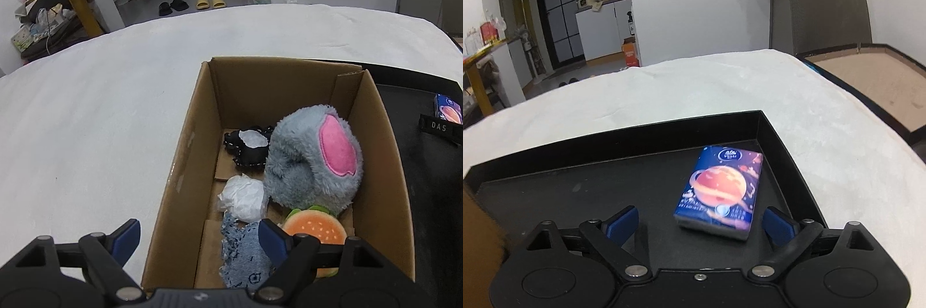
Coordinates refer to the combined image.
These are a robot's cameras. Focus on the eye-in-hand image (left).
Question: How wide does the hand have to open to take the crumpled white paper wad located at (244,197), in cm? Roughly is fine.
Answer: 4

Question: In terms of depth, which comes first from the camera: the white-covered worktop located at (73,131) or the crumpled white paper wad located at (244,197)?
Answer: crumpled white paper wad

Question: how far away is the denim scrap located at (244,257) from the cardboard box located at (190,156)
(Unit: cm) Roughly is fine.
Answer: 8

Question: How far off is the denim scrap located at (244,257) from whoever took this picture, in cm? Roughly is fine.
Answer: 16

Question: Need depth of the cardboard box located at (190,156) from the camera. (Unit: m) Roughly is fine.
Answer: 0.16

